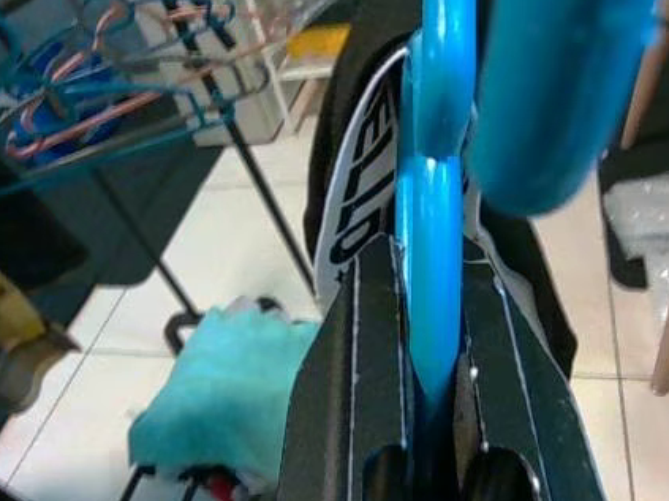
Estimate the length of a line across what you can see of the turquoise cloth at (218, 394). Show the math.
Real span ≈ 25.0 cm
Edge pixels: (200, 466), (241, 311)
Span in the image = √((241 - 200)² + (466 - 311)²) = 160 px
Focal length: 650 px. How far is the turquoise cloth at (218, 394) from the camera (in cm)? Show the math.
Depth = focal length × real span / span in the image = 650 × 25.0 / 160 = 101.6 cm
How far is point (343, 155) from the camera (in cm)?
12.8
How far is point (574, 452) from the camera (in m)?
0.066
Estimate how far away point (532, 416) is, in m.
0.068
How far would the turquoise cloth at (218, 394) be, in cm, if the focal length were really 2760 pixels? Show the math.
Depth = focal length × real span / span in the image = 2760 × 25.0 / 160 = 431.2 cm
